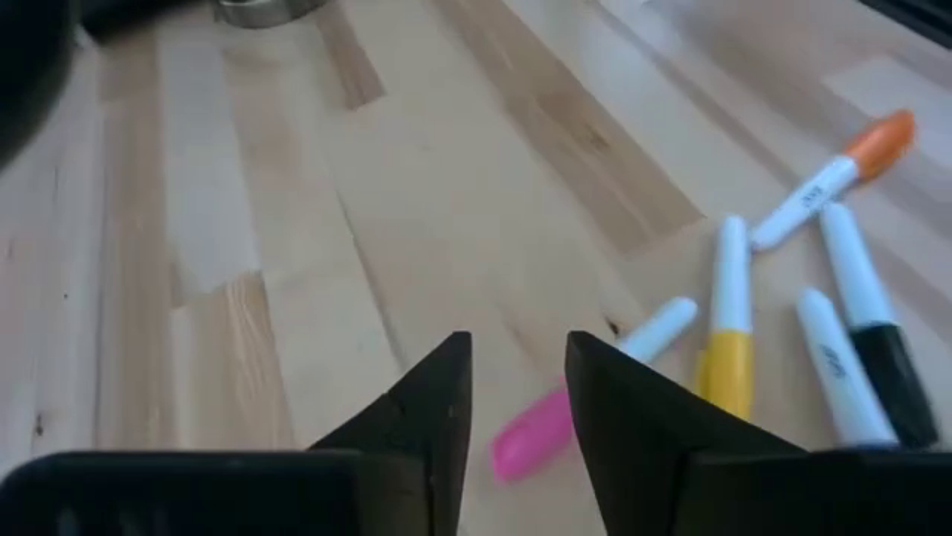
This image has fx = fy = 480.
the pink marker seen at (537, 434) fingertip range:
2.1 in
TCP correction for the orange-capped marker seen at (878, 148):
right by 5.6 in; up by 1.5 in
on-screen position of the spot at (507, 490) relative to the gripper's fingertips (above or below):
below
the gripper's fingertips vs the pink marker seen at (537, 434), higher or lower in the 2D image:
higher
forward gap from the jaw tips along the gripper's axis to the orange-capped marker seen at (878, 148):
3.6 in
